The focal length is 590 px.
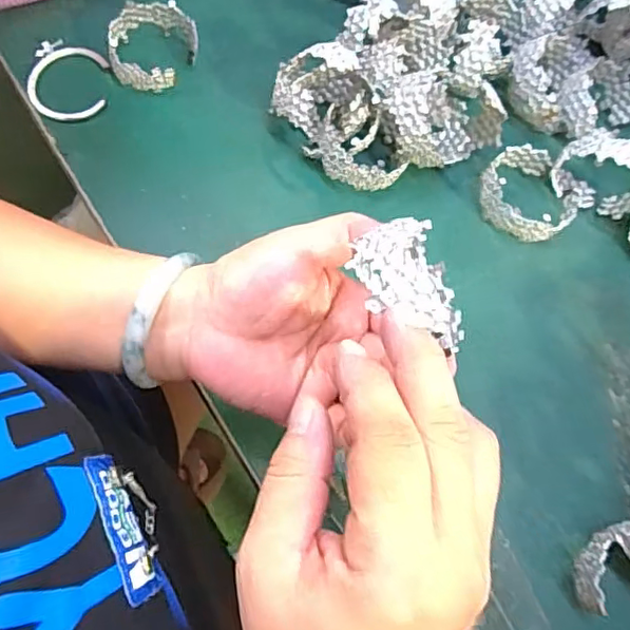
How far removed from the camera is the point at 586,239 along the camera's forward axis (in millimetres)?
411

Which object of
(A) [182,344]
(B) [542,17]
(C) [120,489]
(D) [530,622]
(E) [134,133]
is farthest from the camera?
(B) [542,17]

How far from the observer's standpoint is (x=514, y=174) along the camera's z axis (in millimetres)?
423

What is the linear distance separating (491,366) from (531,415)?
0.113ft

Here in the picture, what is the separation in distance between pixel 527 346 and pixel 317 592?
247mm

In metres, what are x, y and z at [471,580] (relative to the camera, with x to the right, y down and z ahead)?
(0.043, 0.073, 0.175)

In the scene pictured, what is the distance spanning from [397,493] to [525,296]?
0.254 metres

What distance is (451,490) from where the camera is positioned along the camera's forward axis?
17.7 centimetres

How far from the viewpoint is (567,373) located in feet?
1.225

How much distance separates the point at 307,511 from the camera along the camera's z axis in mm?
190

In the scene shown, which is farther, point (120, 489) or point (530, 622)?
point (530, 622)

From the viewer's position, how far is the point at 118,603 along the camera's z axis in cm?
19.7

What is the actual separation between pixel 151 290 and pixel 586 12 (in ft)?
1.291

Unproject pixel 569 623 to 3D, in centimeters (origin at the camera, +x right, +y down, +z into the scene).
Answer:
(12.5, 15.1, 31.9)

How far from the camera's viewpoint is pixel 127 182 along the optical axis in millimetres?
377

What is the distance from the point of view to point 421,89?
0.353 m

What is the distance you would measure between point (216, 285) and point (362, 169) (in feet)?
0.521

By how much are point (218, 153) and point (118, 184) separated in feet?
0.240

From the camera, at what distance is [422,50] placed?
1.339ft

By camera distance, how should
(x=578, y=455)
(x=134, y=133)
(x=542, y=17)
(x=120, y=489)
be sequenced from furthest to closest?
(x=542, y=17) → (x=134, y=133) → (x=578, y=455) → (x=120, y=489)

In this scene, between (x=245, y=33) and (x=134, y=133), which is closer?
(x=134, y=133)

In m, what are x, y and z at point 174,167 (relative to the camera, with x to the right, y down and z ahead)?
(-0.098, -0.104, 0.389)
